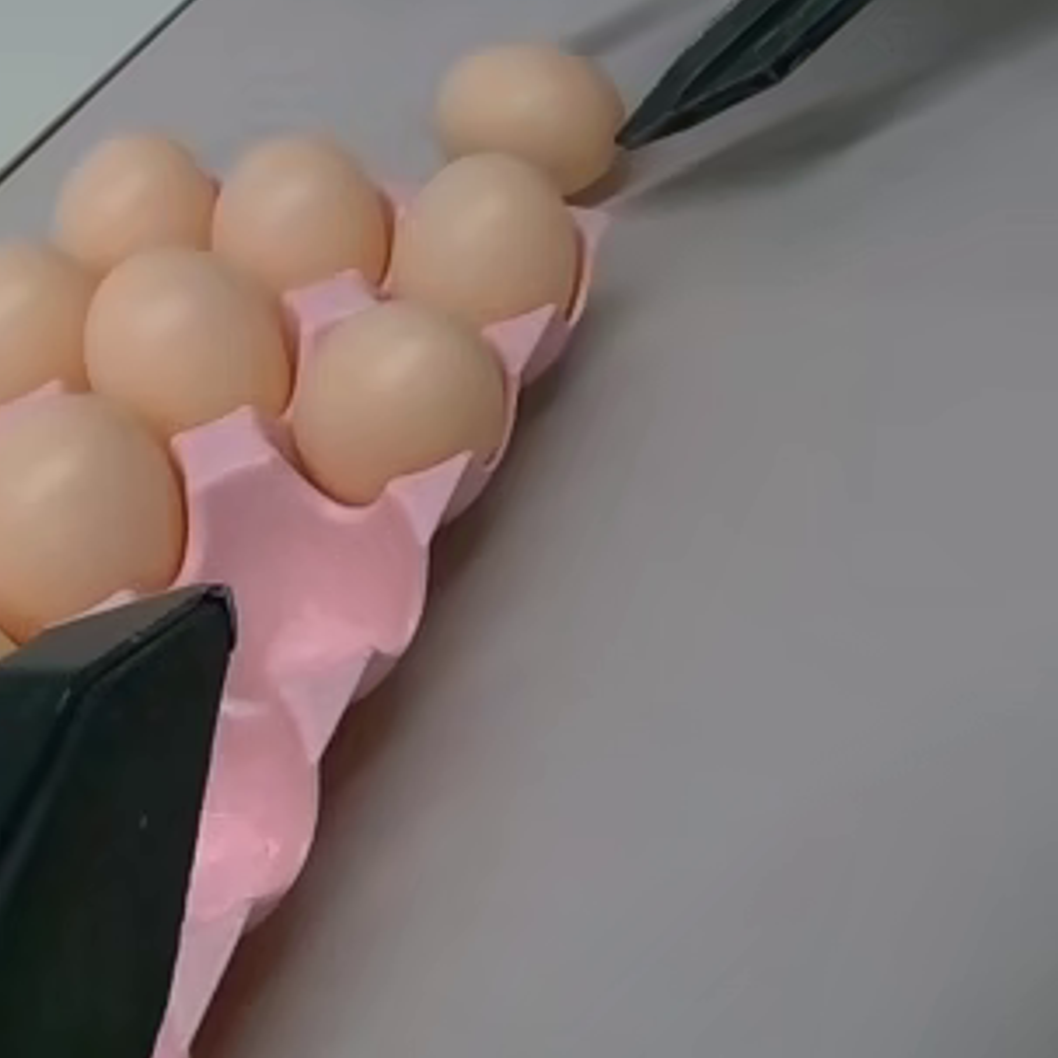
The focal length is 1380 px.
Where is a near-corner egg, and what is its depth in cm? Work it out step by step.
Position in the image: (399, 392)
Edge pixels: (294, 433), (493, 357)
Apparent size = √((493 − 294)² + (433 − 357)²) = 213 px
Actual size ≈ 3.8 cm
Distance = focal length × actual size / apparent size = 1380 × 3.8 / 213 = 24.6 cm
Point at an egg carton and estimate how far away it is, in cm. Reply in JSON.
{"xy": [322, 574], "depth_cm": 24.2}
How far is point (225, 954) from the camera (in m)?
0.191
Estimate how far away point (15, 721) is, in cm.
7.1
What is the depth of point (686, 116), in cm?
31.8
